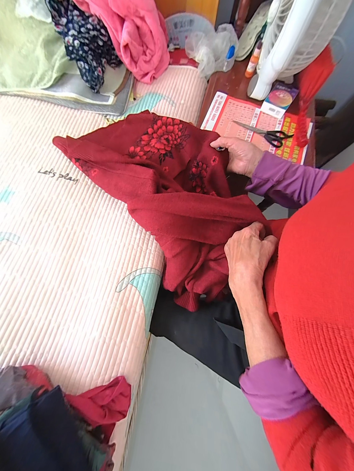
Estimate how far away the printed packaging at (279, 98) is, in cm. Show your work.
Edges: (290, 84), (269, 115)
Physical size across the view ≈ 10.9 cm
Size in the image = √((290 - 269)² + (115 - 84)²) = 37 px
Focal length ≈ 160 px
Distance from the camera = focal length · physical size / size in the image = 160 · 10.9 / 37 = 47.1 cm
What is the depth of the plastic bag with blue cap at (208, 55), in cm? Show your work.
Edges: (188, 56), (236, 34)
Physical size across the view ≈ 16.7 cm
Size in the image = √((236 - 188)² + (56 - 34)²) = 53 px
Distance from the camera = focal length · physical size / size in the image = 160 · 16.7 / 53 = 50.4 cm
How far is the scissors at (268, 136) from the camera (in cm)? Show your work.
Edges: (233, 121), (293, 136)
Physical size across the view ≈ 17.3 cm
Size in the image = √((293 - 233)² + (136 - 121)²) = 62 px
Distance from the camera = focal length · physical size / size in the image = 160 · 17.3 / 62 = 44.6 cm
